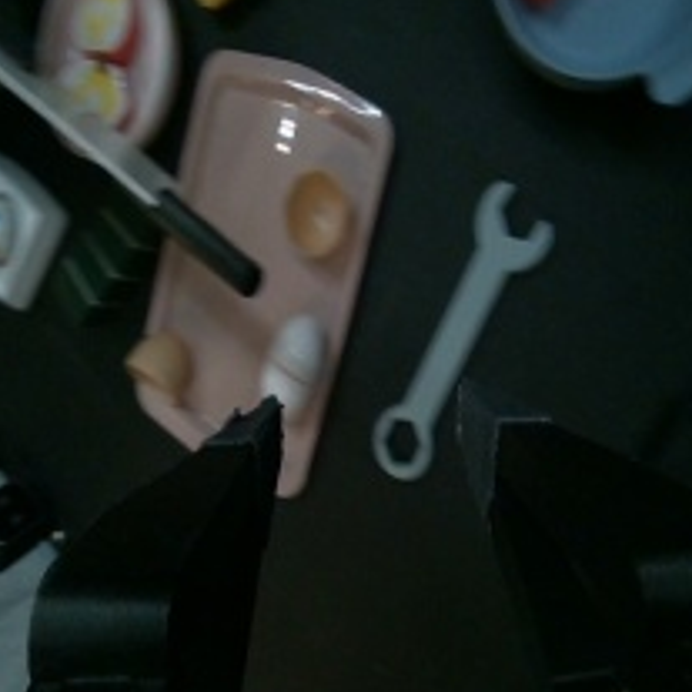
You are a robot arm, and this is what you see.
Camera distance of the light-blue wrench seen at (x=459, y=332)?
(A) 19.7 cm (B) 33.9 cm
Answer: (B) 33.9 cm
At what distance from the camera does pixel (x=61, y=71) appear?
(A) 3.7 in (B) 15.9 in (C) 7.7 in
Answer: (B) 15.9 in
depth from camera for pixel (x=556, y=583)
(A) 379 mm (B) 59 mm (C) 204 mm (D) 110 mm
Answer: (D) 110 mm
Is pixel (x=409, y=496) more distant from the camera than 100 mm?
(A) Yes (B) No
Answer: (A) Yes
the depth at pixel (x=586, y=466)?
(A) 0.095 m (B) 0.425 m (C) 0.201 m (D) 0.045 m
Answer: (A) 0.095 m
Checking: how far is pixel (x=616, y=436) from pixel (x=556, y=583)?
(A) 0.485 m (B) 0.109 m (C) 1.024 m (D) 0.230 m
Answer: (D) 0.230 m
